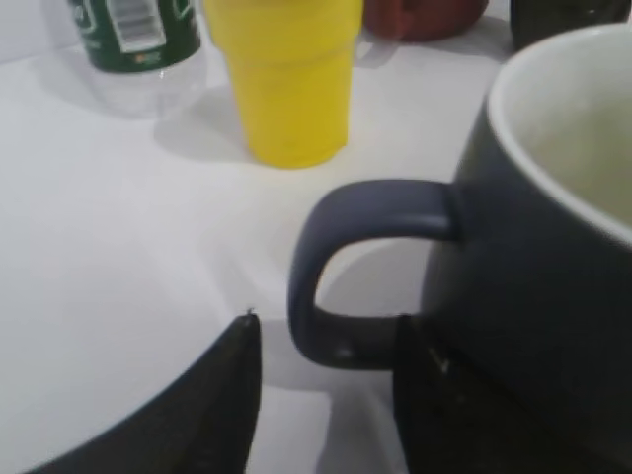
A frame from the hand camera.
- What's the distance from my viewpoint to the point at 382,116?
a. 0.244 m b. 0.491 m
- a. 0.244 m
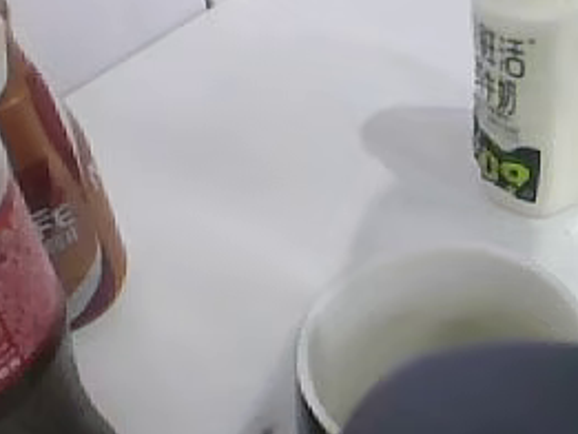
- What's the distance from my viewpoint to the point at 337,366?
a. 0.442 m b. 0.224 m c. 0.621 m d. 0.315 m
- d. 0.315 m
